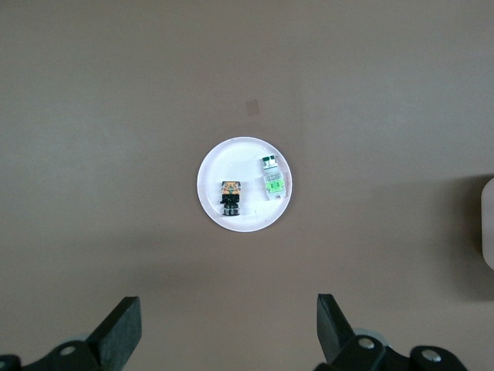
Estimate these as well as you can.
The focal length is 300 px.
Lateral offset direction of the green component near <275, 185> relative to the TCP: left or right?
right
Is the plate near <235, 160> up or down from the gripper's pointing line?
up
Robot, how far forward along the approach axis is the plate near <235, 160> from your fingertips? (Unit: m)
0.439
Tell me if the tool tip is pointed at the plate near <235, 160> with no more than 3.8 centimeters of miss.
no
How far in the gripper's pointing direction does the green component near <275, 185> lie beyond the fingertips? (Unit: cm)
40.7
